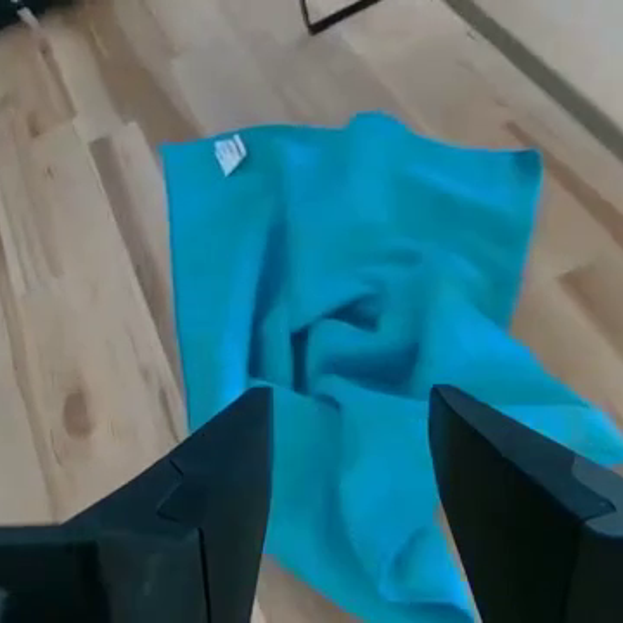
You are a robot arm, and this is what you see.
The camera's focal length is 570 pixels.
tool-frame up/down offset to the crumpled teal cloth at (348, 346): down by 0.07 m
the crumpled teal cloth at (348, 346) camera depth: 0.30 m
